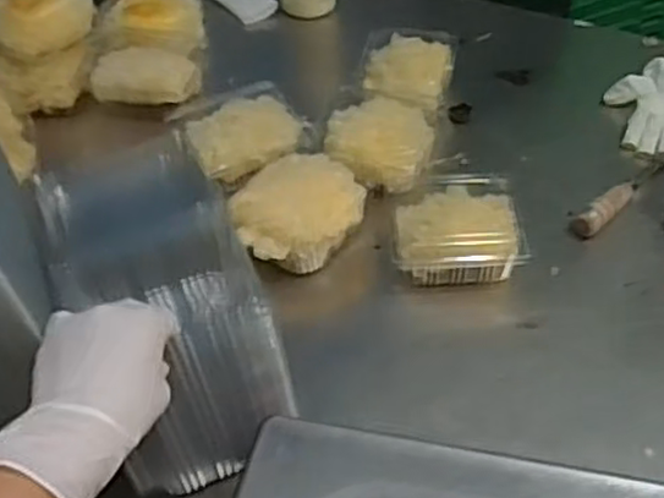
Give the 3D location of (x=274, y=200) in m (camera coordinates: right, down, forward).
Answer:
(-0.050, -0.045, 0.787)

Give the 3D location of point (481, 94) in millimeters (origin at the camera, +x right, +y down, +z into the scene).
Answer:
(184, -186, 990)

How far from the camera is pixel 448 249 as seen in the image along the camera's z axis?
750 mm

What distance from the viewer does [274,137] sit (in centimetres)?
88.5

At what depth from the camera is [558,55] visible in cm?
102.9

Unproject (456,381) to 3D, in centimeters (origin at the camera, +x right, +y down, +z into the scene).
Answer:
(11.1, 11.6, 70.8)

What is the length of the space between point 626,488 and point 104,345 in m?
0.334

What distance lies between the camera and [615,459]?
643 millimetres

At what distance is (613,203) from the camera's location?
812 millimetres

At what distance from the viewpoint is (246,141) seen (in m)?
0.885

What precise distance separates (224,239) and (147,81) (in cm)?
39.5

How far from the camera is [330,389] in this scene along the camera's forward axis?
70.6 cm

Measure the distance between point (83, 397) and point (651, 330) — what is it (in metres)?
0.510

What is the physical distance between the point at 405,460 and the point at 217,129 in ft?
1.548

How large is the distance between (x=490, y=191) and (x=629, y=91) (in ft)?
0.895

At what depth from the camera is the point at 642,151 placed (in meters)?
0.889

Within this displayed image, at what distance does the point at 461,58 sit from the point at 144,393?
0.706m

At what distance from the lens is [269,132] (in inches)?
35.01
